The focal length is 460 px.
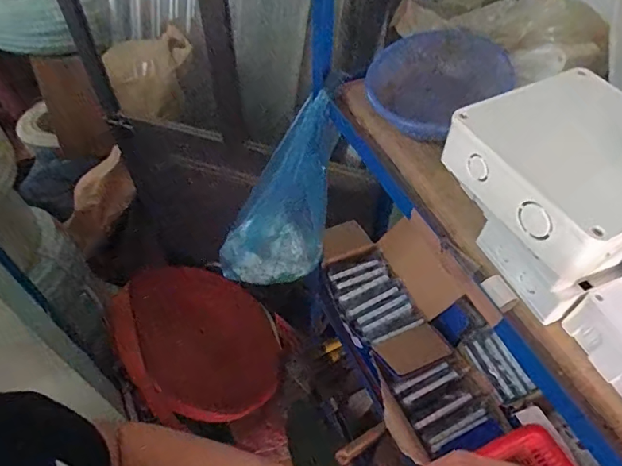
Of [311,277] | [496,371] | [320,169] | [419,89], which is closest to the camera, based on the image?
[419,89]

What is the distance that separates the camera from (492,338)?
910 millimetres

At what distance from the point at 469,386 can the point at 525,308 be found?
1.611ft

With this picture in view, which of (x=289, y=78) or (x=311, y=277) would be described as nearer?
(x=289, y=78)

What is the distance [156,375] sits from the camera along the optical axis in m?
1.60

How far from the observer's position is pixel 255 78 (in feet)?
4.85

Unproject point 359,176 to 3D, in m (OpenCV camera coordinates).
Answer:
(0.126, -0.145, 1.197)

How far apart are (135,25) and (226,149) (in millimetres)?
762

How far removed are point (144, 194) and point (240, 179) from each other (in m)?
0.33

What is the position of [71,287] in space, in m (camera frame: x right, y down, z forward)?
(-0.623, 0.144, 1.208)

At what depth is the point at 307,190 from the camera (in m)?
0.74

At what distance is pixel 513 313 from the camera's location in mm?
439

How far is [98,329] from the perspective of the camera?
52.37 inches

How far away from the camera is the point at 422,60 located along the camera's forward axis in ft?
2.03

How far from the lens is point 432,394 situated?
0.86 m

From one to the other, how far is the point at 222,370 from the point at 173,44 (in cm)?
112.2

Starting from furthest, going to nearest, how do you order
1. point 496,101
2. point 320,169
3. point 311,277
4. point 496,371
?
point 311,277 → point 496,371 → point 320,169 → point 496,101

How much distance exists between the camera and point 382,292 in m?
0.98

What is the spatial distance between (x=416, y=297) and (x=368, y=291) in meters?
0.11

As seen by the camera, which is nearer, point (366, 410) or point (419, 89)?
point (419, 89)

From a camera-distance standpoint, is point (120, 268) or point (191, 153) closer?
point (191, 153)

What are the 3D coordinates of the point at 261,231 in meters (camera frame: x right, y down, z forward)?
(-0.087, -0.002, 0.816)

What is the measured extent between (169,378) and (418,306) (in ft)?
3.30
